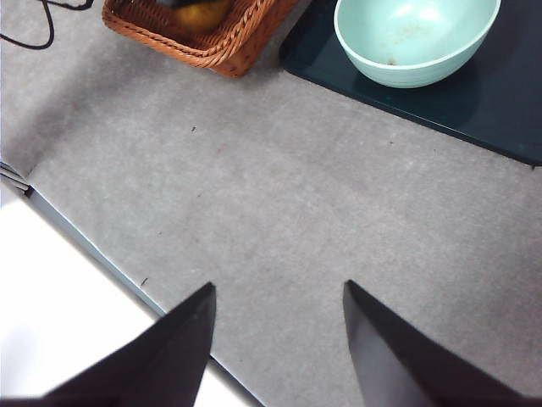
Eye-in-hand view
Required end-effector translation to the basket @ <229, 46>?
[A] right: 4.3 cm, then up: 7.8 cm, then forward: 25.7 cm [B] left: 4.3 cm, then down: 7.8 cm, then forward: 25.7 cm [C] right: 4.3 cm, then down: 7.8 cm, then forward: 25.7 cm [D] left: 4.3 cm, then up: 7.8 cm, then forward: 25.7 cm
D
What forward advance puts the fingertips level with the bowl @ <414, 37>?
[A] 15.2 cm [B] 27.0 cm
B
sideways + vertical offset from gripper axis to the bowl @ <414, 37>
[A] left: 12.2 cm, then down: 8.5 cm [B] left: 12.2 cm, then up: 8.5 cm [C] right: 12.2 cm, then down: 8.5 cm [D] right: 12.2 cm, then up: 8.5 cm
D
